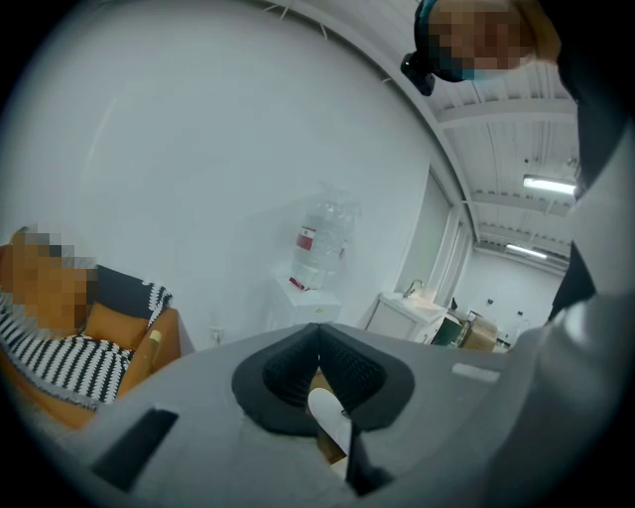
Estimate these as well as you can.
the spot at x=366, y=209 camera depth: 107 cm
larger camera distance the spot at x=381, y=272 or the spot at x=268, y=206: the spot at x=381, y=272
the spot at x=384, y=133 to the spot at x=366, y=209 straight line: 70 cm
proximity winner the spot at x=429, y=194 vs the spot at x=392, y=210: the spot at x=392, y=210
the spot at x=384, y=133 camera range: 100 cm
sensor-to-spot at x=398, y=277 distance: 152 cm
